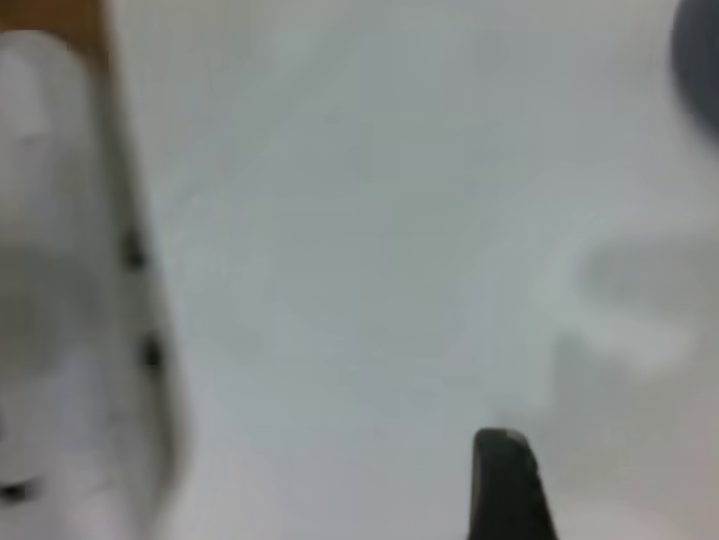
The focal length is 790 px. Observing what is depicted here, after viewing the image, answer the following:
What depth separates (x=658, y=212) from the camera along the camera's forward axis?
28.8 cm

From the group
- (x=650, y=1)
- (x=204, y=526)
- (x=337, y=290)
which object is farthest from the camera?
(x=204, y=526)

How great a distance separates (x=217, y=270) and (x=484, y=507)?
10.04 inches

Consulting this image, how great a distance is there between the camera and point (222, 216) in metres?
0.341

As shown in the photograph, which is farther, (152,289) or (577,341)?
(152,289)

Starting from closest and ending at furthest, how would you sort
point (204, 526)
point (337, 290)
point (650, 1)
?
1. point (650, 1)
2. point (337, 290)
3. point (204, 526)

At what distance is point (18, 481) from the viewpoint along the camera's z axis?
0.391m

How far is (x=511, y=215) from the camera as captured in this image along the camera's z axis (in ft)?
0.993

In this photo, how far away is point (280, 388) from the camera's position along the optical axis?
339 mm

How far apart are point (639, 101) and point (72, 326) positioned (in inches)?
10.53

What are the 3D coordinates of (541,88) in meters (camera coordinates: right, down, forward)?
(0.067, -0.067, 0.296)

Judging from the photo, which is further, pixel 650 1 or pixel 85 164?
pixel 85 164

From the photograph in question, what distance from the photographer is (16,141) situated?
0.382 metres

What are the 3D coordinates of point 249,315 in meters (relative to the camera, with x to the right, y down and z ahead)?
(-0.047, 0.020, 0.339)

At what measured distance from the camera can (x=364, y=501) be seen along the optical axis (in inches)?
13.14

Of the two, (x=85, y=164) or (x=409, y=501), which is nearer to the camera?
(x=409, y=501)

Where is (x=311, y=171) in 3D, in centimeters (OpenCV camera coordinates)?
(-2.0, -4.1, 32.7)

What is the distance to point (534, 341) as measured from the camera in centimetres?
30.6

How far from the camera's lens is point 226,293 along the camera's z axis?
13.44 inches

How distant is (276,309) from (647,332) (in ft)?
0.481

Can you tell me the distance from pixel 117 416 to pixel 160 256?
3.19 inches

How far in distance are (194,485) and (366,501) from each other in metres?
0.080
